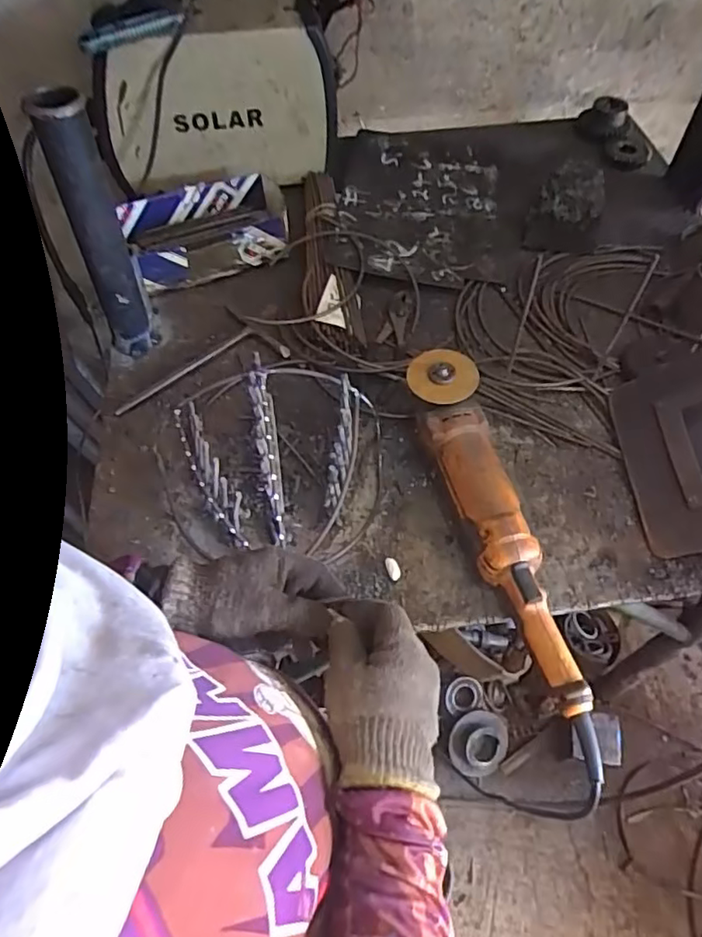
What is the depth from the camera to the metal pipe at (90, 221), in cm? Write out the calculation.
Opposite edges: (48, 89), (149, 350)
Actual size across the line of sight ~ 30.9 cm
Size in pixels = sqrt((149 - 48)**2 + (350 - 89)**2) = 280 px
Focal length ~ 590 px
Distance = focal length * actual size / size in pixels = 590 * 30.9 / 280 = 65.1 cm
